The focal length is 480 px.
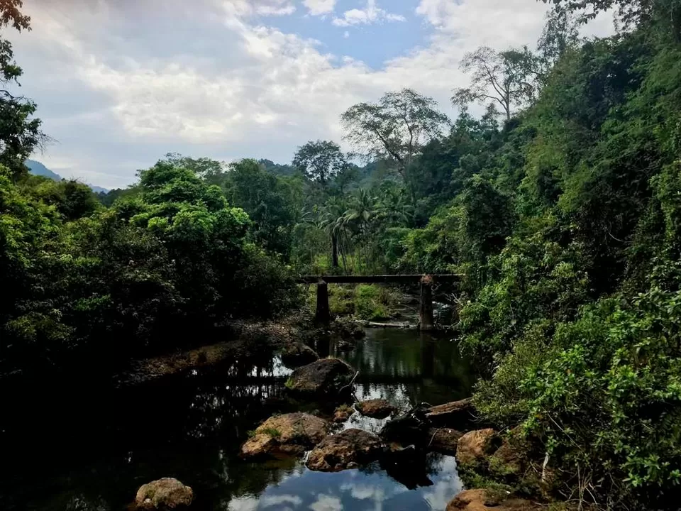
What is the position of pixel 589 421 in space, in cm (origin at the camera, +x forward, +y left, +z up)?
(665, -345, -230)

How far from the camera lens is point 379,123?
47.9m

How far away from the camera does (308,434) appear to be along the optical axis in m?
11.4

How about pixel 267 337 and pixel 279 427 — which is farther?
pixel 267 337

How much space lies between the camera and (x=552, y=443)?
6602 millimetres

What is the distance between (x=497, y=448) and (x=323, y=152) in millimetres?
54264

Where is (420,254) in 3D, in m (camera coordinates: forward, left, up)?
(34.00, -5.66, 0.08)

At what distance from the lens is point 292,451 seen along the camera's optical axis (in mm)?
10812

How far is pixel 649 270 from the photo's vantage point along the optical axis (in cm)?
992

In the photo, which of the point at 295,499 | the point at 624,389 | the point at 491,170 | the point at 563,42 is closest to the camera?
the point at 624,389

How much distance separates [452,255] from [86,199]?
1963 centimetres

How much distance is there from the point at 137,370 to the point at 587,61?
21.6 meters

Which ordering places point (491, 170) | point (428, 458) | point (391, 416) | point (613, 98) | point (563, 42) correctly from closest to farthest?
point (428, 458)
point (391, 416)
point (613, 98)
point (563, 42)
point (491, 170)

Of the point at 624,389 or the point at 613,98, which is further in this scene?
the point at 613,98

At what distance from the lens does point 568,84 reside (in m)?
21.0

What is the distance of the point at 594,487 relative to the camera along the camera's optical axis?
6.48 metres

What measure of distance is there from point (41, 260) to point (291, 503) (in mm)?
9593

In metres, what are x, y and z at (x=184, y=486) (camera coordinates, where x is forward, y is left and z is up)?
(8.85, 2.87, -4.26)

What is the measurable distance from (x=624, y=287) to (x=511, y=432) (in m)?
4.81

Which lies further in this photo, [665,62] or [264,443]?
[665,62]

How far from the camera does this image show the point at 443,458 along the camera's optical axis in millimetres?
10477

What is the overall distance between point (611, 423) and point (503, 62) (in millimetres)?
45667

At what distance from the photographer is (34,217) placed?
13680 millimetres
